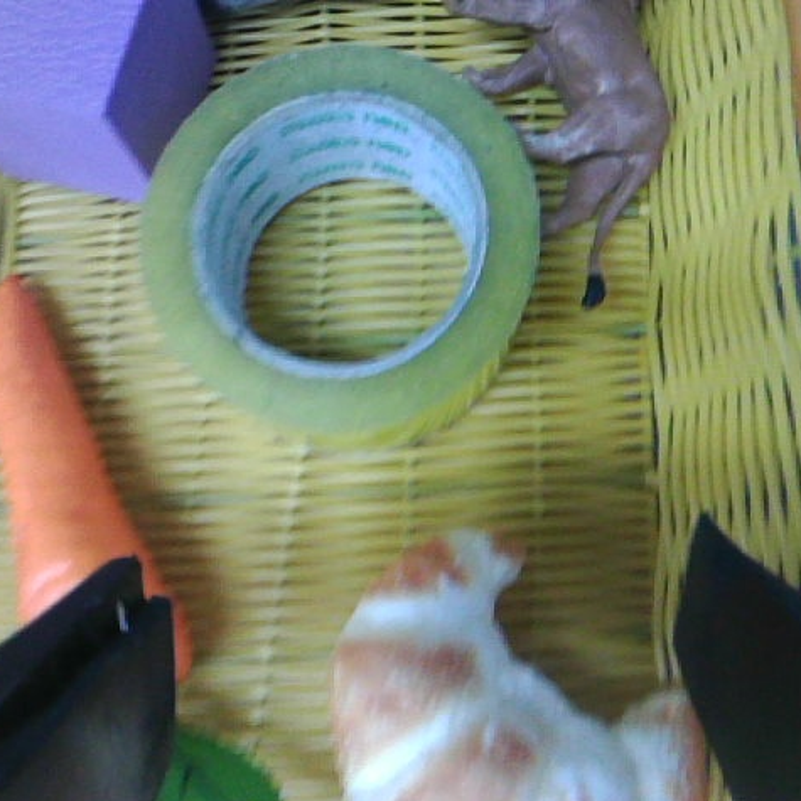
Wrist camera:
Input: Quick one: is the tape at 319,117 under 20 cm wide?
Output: yes
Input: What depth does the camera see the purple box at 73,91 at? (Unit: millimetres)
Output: 231 mm.
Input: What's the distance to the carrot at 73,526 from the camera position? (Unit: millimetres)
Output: Roughly 227 mm.
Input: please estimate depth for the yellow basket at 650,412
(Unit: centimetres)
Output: The yellow basket at 650,412 sits about 26.5 cm away.
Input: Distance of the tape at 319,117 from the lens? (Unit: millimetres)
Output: Maybe 246 mm.
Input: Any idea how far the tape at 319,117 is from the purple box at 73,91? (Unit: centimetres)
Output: It's about 6.8 cm.
